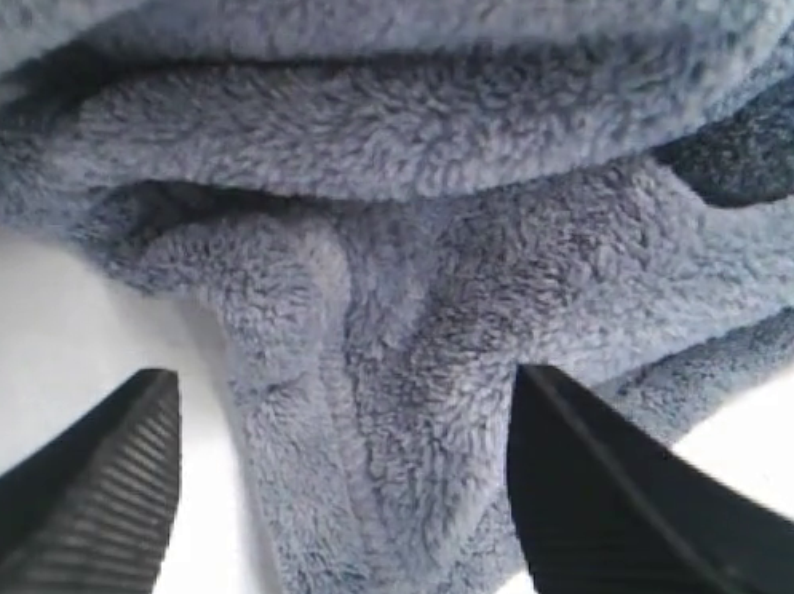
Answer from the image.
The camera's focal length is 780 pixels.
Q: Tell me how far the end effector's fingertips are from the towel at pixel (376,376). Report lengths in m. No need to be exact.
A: approx 0.03 m
